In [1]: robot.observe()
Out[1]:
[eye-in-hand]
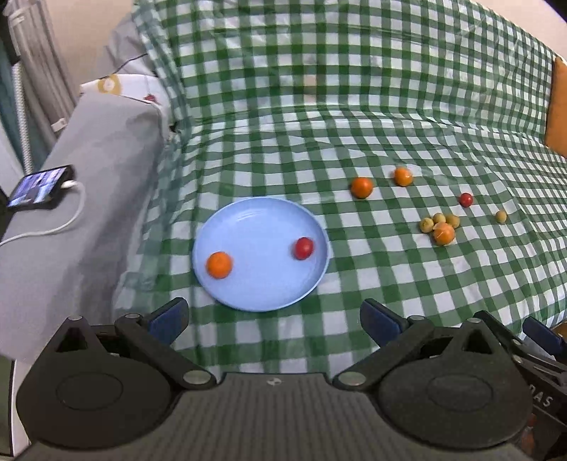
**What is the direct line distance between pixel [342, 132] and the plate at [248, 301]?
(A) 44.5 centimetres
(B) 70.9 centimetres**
(A)

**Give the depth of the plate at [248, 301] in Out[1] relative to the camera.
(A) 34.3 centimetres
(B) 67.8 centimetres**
(A)

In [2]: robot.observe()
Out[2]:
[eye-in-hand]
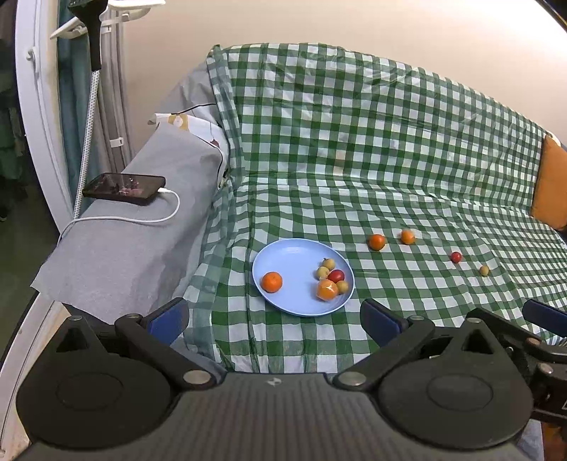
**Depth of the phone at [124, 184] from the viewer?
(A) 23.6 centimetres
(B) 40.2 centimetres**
(B)

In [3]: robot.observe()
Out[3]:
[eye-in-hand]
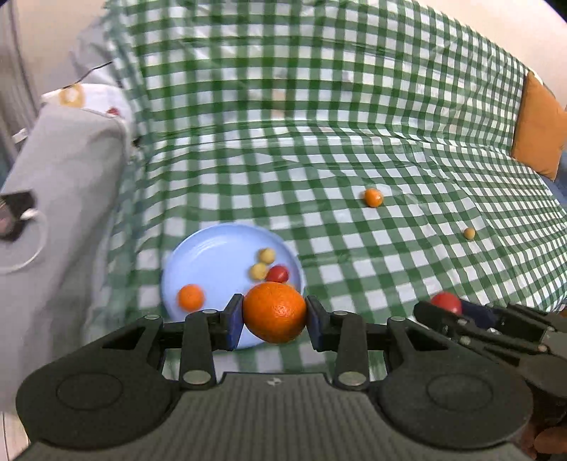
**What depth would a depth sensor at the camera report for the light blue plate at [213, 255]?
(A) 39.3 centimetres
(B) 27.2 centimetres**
(A)

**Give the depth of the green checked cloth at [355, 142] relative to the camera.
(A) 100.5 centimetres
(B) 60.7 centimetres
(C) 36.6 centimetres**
(B)

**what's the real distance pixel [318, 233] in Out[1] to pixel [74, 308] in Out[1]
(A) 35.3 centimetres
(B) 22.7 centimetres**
(A)

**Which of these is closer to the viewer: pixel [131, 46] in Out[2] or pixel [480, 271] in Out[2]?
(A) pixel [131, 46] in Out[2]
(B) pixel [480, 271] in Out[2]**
(B)

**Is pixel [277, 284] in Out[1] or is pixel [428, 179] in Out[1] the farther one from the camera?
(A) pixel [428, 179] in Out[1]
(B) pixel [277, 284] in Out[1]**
(A)

